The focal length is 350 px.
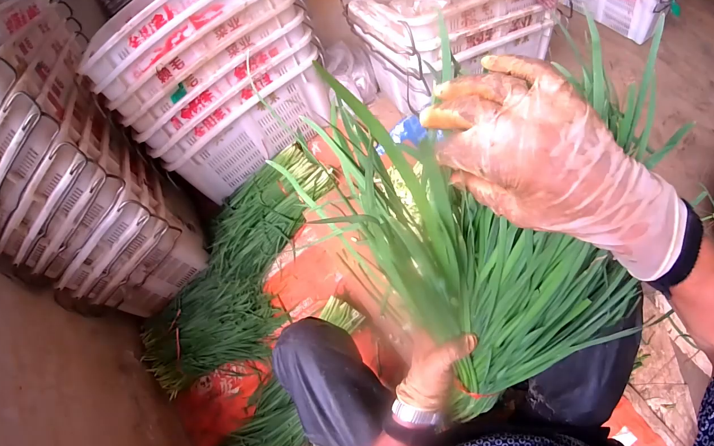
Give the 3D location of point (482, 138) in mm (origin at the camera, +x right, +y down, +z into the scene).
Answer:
(74, -51, 194)

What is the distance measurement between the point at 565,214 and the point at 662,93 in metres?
1.517

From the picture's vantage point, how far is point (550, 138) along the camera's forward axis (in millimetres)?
173

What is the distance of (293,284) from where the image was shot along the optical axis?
1.054 metres

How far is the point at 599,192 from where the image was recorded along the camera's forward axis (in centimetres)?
16.7

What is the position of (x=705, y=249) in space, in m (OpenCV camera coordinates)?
(0.234, 0.021, 0.147)

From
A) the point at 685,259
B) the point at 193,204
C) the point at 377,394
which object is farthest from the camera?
the point at 193,204

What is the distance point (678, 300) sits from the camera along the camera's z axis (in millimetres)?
168

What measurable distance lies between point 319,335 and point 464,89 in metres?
0.462

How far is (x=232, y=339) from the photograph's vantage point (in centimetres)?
96.3

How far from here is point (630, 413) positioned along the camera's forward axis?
23.60 inches

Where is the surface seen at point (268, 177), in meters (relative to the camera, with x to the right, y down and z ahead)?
(-0.317, -0.157, 1.200)

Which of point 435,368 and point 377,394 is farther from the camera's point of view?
point 377,394

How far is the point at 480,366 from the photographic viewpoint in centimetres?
37.4

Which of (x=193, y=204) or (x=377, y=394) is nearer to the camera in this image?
(x=377, y=394)

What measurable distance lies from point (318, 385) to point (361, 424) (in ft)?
0.288

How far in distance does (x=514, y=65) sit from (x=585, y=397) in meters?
0.477

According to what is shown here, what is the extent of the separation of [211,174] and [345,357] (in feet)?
2.702

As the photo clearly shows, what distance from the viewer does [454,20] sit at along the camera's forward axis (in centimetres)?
79.1

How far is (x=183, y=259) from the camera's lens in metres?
1.040

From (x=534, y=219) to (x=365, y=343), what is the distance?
2.626 feet

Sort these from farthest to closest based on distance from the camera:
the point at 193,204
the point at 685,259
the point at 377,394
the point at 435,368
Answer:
the point at 193,204
the point at 377,394
the point at 435,368
the point at 685,259
